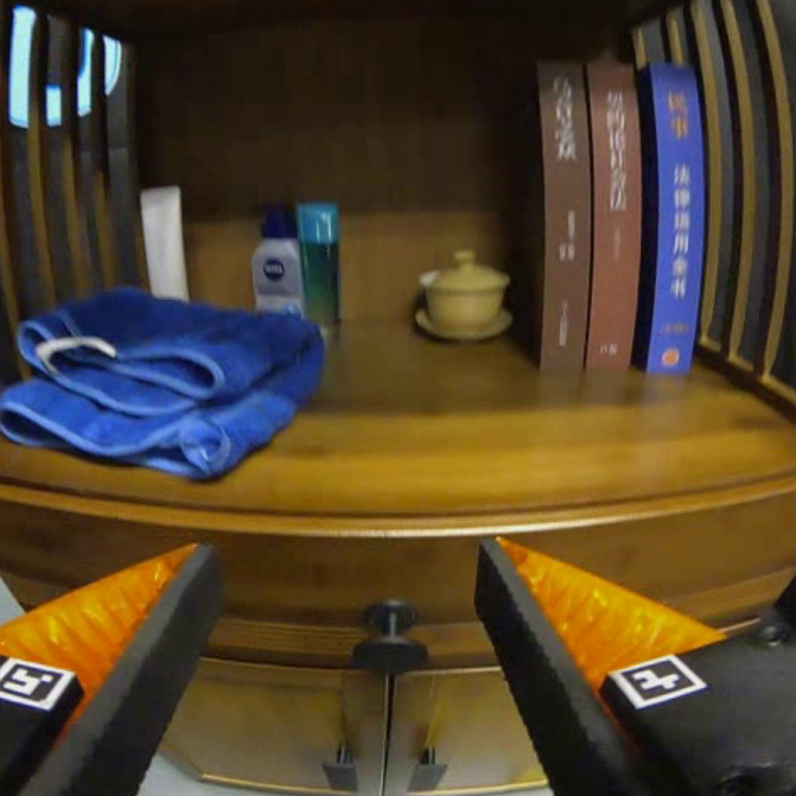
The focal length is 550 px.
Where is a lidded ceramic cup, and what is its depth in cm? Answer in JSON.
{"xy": [464, 294], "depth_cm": 46.1}
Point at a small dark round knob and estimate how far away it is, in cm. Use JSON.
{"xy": [388, 623], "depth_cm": 23.5}
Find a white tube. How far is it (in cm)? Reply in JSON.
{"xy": [166, 242], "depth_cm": 49.2}
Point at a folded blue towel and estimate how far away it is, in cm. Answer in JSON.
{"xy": [162, 376], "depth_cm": 30.2}
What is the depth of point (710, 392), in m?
0.327
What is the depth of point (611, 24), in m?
0.442
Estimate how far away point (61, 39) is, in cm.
36.1
